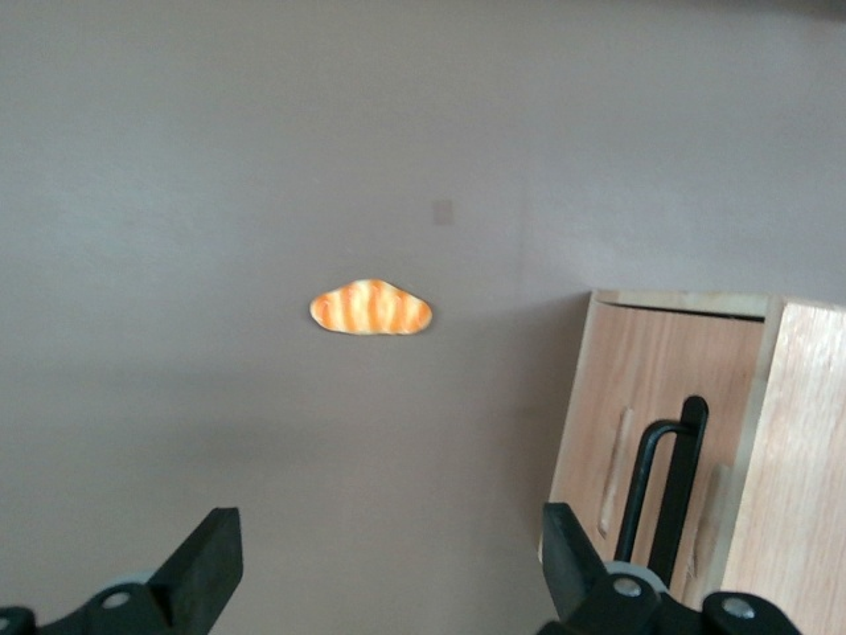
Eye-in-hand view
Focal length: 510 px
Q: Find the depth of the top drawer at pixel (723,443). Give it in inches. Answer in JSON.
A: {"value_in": 12.8}
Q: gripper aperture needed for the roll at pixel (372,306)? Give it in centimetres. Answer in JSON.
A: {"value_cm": 6.1}
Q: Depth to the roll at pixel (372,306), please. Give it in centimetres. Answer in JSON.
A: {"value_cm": 57.2}
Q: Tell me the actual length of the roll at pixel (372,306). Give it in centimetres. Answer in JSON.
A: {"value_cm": 13.8}
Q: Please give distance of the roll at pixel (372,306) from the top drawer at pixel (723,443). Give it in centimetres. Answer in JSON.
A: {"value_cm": 36.5}
